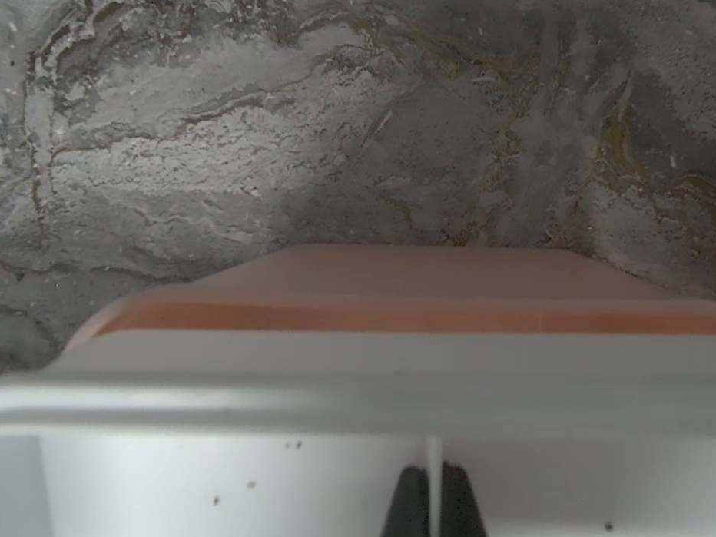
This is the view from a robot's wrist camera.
Give an estimate of the distance between the spot at pixel [419, 37] and the spot at pixel [164, 253]. Answer in cm. A rough figure will do. Digits only. 14
What's the z-distance of the spot at pixel [164, 253] from the camera in cm? A rough figure will do. Digits only. 25
distance from camera to the spot at pixel [591, 257] in cm? A rough figure will do. Digits only. 22
how far away is the spot at pixel [308, 117] from the camera in this shot
Answer in cm. A rough figure will do. Digits only. 23
Need depth of the spot at pixel [158, 264] from the camera. Answer in cm. A rough figure will do. Digits only. 25
The spot at pixel [283, 150] closer than 40 cm to the lens? Write 1 for yes and 0 for no. 1
does the spot at pixel [419, 39] sit further than 50 cm away from the lens
Write 1 for yes and 0 for no. 0
